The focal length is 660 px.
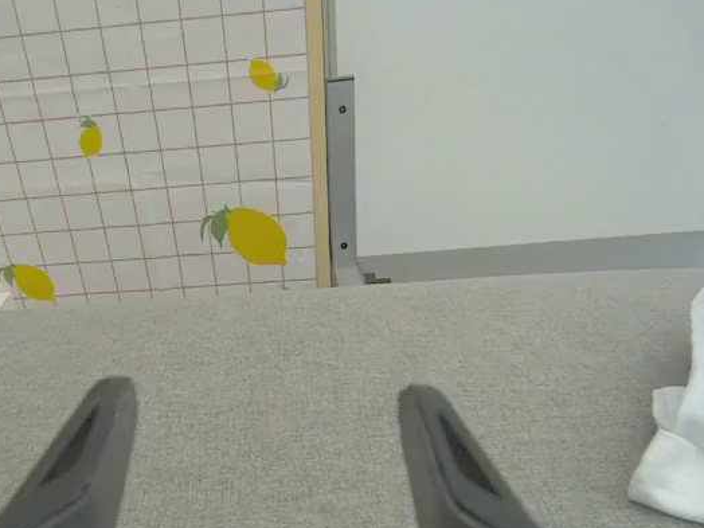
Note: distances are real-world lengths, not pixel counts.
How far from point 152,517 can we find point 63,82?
0.723 m

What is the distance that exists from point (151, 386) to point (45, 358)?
76 mm

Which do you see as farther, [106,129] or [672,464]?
[106,129]

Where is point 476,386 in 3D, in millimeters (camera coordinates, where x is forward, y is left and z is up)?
(325, -59, -59)

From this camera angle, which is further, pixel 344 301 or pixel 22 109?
pixel 22 109

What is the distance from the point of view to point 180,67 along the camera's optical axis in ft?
2.719

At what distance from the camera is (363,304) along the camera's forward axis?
0.412m

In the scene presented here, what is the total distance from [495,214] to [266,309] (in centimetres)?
79.1

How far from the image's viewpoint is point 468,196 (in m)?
1.122

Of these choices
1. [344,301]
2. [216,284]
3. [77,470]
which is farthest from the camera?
[216,284]

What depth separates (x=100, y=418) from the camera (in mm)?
93

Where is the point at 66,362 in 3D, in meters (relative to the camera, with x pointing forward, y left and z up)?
(0.343, 0.155, -0.053)

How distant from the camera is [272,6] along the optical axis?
815 mm

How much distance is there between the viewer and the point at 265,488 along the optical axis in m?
0.255

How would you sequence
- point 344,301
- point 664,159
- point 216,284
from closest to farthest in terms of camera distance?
point 344,301 < point 216,284 < point 664,159

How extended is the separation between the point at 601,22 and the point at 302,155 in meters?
0.470

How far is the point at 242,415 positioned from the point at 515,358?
0.470 feet

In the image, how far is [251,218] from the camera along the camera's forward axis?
918 millimetres

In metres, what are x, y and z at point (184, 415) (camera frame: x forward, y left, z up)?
(0.298, 0.076, -0.071)

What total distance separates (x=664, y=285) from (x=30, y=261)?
0.801 metres

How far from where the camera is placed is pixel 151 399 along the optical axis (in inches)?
12.21

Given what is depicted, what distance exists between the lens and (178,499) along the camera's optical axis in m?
0.248

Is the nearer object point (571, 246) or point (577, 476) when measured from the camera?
point (577, 476)
